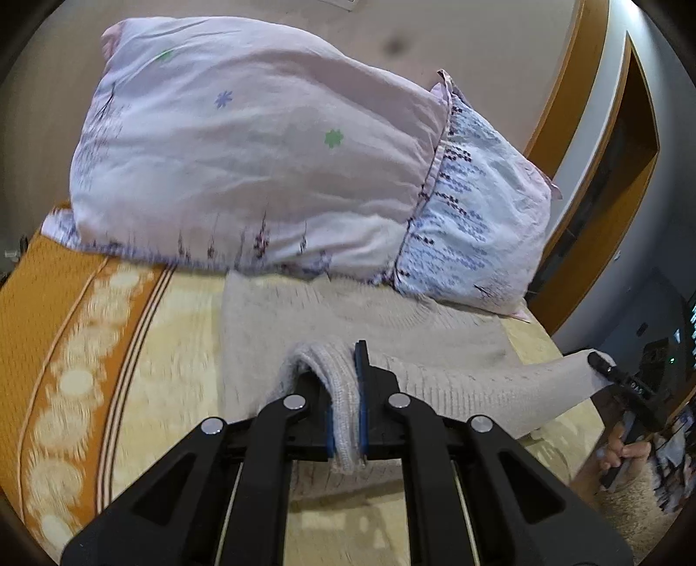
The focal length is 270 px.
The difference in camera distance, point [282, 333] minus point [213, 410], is 87 mm.
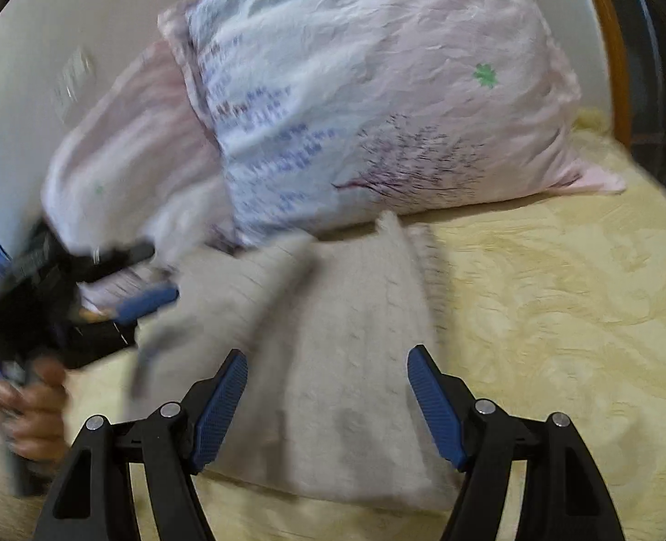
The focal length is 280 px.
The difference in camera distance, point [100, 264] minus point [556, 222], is -66 mm.
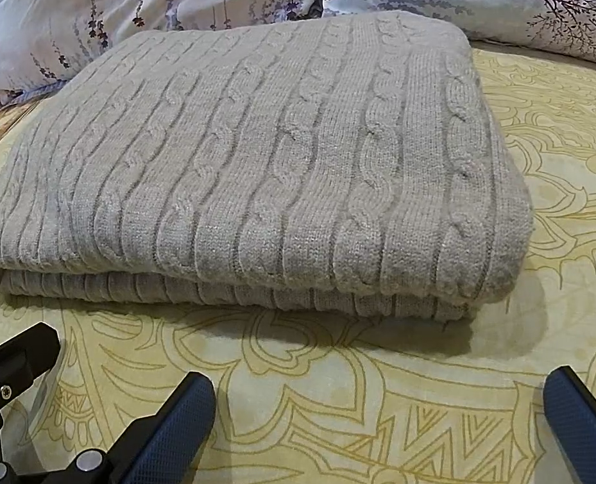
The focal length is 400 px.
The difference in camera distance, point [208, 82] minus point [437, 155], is 46 mm.
